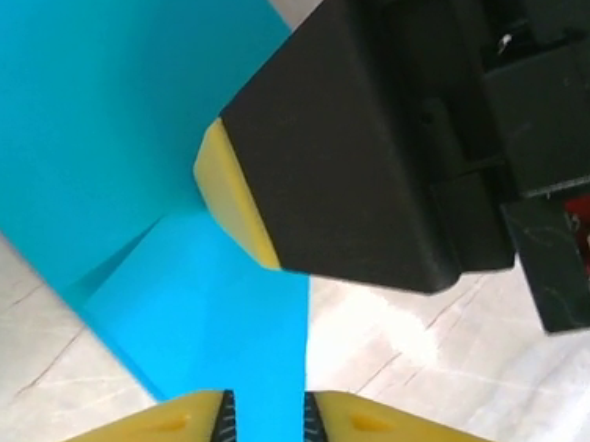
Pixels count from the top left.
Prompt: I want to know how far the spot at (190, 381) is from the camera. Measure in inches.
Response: 6.6 inches

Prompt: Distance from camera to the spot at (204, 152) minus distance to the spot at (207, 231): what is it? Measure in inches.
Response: -1.1 inches

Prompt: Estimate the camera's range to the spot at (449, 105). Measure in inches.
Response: 4.5 inches

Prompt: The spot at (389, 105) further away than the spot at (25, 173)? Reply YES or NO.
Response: NO

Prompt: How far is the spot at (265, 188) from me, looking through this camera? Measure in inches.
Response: 5.0 inches

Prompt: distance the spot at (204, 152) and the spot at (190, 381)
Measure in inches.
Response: 2.6 inches

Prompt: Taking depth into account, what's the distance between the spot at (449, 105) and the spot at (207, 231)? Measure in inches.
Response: 3.1 inches

